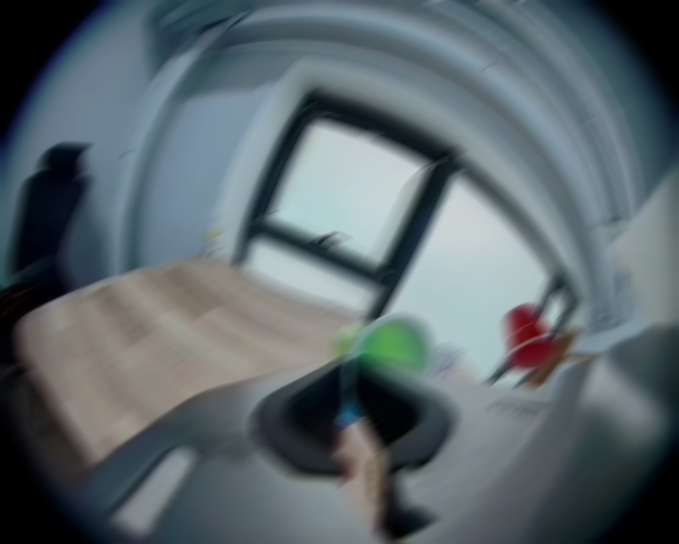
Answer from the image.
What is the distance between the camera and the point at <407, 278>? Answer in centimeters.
98.6 centimetres

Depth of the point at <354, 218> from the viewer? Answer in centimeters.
91.3 centimetres

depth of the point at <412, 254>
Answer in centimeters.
84.2 centimetres

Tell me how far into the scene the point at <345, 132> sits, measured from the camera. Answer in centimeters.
75.2 centimetres

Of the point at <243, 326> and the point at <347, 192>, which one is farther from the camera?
the point at <347, 192>

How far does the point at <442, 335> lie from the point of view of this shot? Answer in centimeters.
107.0 centimetres

